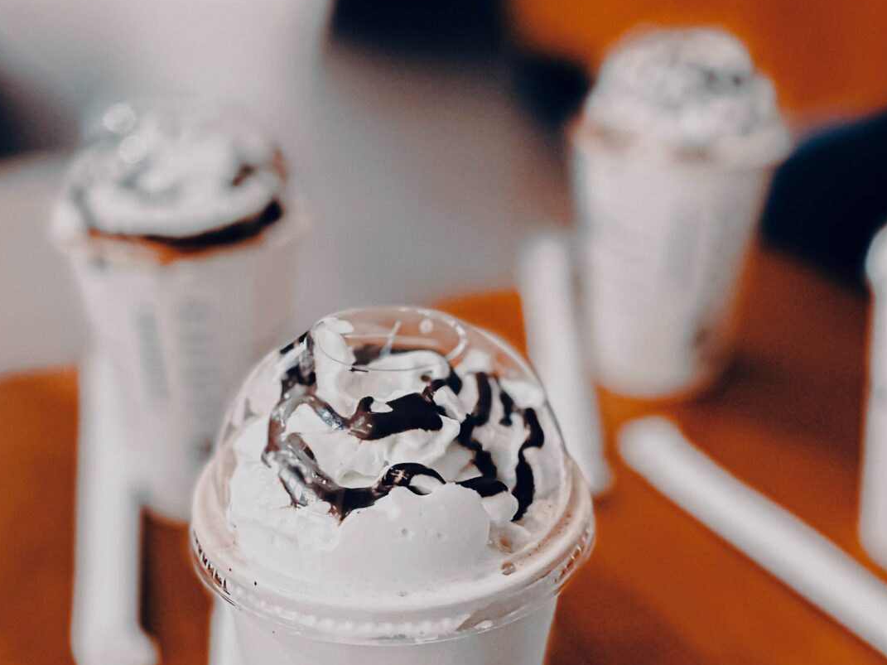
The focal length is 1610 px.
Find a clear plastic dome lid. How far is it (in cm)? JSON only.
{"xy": [392, 484], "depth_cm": 37.6}
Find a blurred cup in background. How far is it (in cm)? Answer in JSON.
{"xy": [180, 272], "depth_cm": 53.6}
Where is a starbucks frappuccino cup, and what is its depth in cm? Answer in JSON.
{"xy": [393, 600], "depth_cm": 37.3}
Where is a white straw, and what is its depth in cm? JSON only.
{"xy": [107, 546], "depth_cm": 57.6}
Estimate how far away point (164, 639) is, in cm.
54.6
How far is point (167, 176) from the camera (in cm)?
54.3
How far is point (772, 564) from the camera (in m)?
0.58
